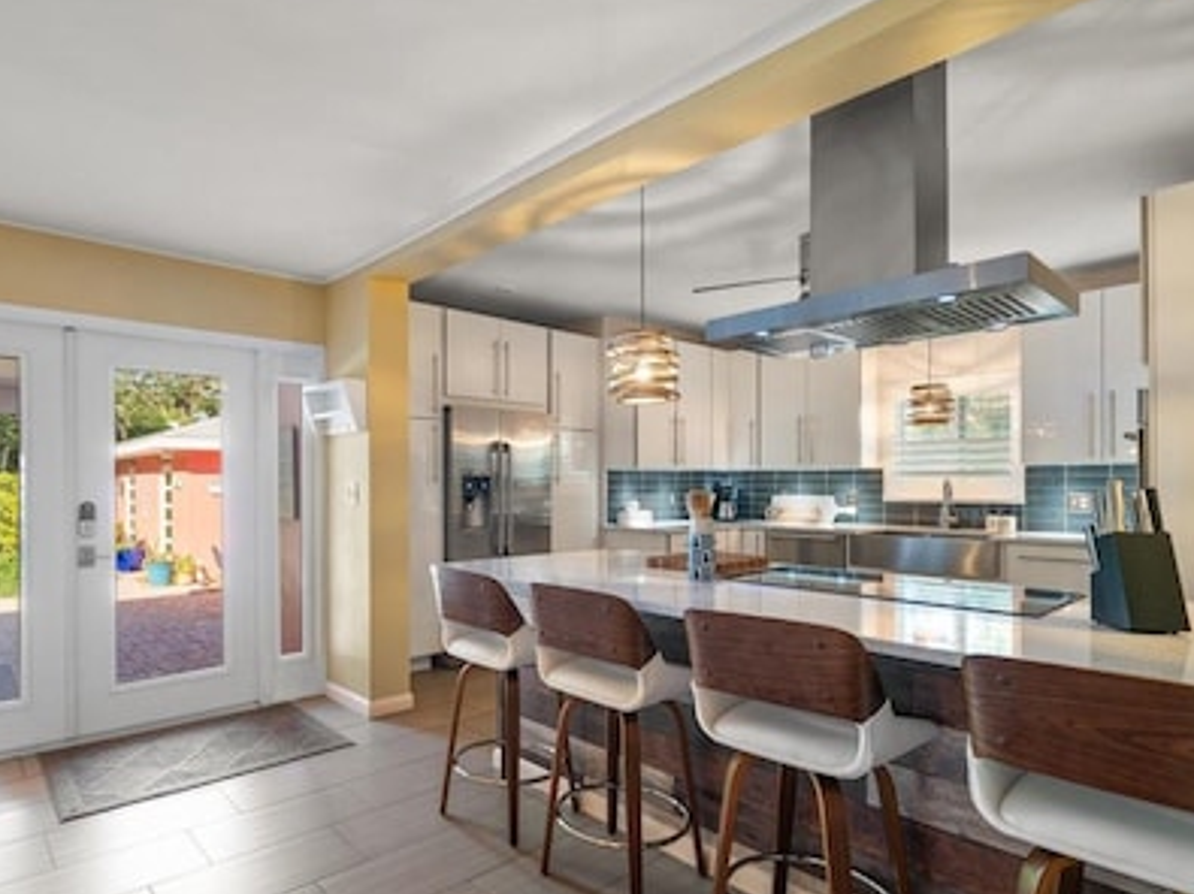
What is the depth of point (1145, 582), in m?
1.663
